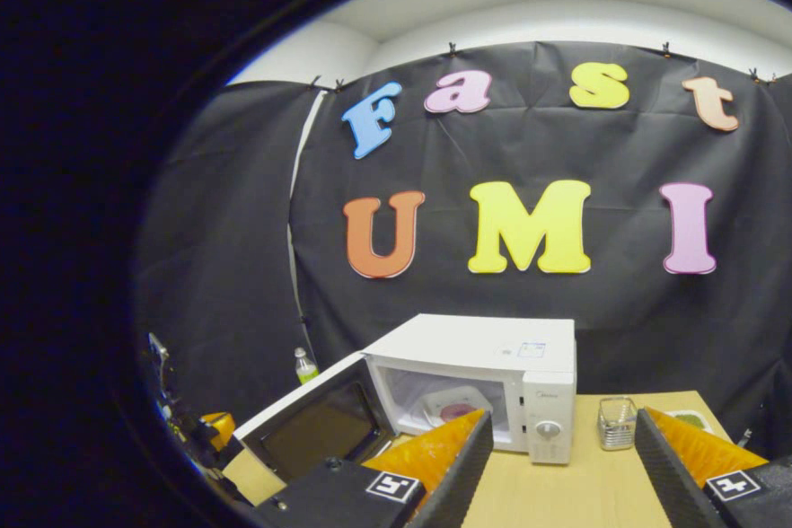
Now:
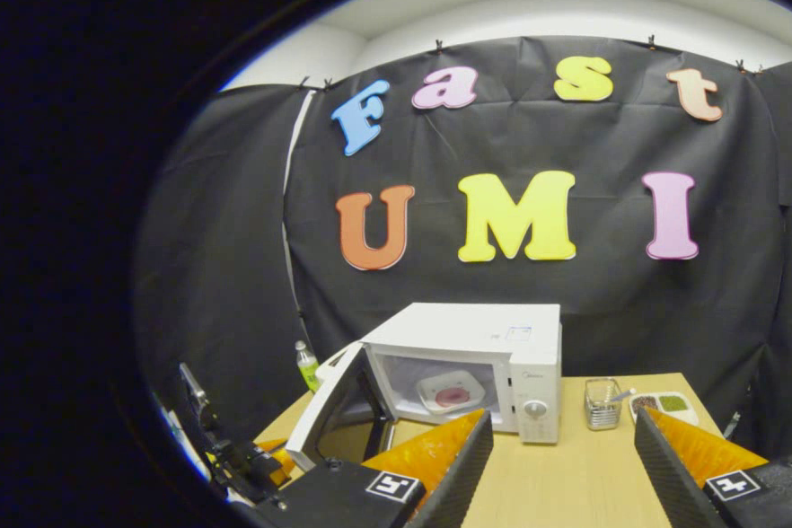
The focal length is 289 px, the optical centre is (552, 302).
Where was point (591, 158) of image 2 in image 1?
[607, 167]
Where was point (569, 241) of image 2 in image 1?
[584, 253]
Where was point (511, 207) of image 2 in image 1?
[524, 217]
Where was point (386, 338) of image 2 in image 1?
[389, 350]
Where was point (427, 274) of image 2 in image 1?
[436, 284]
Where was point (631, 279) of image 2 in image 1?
[647, 294]
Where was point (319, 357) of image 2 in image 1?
[319, 366]
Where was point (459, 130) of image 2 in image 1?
[472, 136]
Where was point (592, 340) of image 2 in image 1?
[606, 357]
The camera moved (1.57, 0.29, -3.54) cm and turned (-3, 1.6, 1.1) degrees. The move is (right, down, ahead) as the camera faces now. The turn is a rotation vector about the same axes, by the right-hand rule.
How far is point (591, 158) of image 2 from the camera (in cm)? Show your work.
Same point in image 1: (607, 167)
Lens distortion: too large to triangulate
Depth ≈ 80.3 cm
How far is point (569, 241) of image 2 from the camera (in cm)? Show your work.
Same point in image 1: (584, 253)
Lens distortion: too large to triangulate
Depth ≈ 87.4 cm
